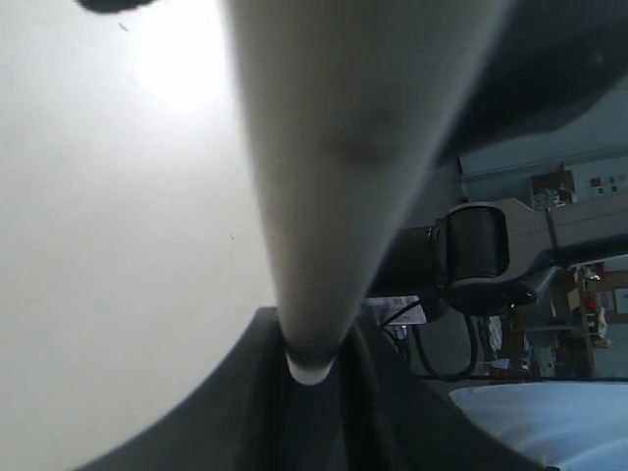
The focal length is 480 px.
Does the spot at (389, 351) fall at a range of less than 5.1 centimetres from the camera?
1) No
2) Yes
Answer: 1) No
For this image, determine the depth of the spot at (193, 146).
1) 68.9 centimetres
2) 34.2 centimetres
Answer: 2) 34.2 centimetres
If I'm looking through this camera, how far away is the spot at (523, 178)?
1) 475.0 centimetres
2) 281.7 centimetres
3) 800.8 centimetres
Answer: 1) 475.0 centimetres
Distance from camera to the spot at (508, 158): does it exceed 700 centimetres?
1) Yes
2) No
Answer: 2) No
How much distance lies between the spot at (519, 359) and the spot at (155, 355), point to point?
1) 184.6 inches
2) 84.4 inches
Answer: 1) 184.6 inches
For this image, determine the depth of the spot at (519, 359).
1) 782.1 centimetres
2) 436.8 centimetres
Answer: 2) 436.8 centimetres
